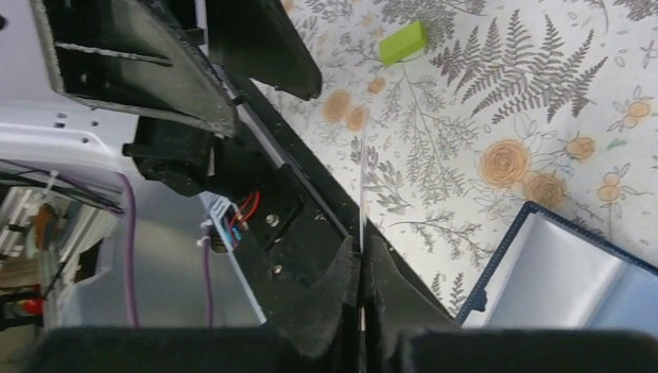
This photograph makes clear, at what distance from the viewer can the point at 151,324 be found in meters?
0.638

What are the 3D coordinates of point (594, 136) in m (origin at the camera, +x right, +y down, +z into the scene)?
(0.187, -0.035, 0.307)

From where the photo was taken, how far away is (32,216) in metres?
1.119

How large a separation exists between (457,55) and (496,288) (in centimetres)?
21.8

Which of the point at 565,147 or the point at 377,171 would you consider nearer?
the point at 565,147

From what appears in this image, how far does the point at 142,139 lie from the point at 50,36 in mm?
270

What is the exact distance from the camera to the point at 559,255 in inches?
11.22

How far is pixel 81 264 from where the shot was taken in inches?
32.30

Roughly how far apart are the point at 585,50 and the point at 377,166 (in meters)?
0.201

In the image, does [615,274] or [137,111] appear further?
[615,274]

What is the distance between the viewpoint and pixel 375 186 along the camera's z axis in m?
0.434

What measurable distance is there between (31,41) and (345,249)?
69.5 cm

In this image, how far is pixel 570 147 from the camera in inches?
12.49

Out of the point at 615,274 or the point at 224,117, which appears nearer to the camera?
the point at 224,117

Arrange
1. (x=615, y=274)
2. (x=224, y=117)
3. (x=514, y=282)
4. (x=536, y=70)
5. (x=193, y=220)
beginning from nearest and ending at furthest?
(x=224, y=117) → (x=615, y=274) → (x=514, y=282) → (x=536, y=70) → (x=193, y=220)

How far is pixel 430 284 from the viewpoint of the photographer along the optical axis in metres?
0.363

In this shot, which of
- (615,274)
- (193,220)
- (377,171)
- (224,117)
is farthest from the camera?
(193,220)

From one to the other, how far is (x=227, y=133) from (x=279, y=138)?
38.6cm

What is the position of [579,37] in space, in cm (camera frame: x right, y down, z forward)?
(19.3, -11.4, 33.6)

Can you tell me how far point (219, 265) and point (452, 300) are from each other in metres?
0.315

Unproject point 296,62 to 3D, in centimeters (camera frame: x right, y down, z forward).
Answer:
(-1.5, -5.8, 21.7)

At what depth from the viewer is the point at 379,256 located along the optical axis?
118 millimetres

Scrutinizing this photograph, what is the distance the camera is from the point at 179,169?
461 mm
